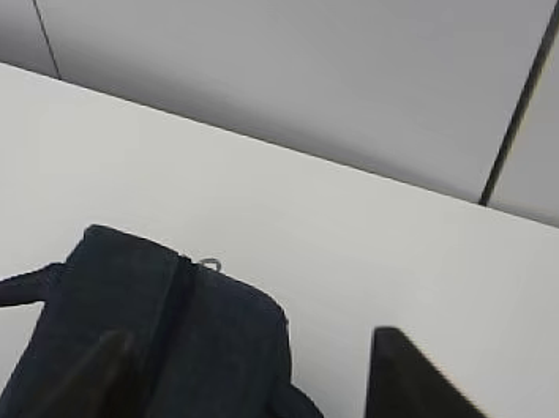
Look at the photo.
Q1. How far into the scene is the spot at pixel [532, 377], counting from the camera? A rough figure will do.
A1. 19 inches

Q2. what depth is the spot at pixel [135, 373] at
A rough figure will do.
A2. 4 inches

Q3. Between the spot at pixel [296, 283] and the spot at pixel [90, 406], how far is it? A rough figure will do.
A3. 17 inches

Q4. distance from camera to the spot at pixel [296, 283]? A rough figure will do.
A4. 21 inches

